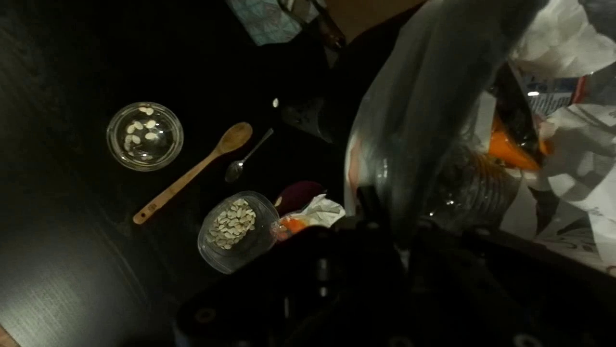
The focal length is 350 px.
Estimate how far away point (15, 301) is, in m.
0.62
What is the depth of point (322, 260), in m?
0.12
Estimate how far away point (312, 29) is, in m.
0.85
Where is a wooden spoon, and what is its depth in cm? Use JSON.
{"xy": [236, 136], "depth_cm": 78.7}
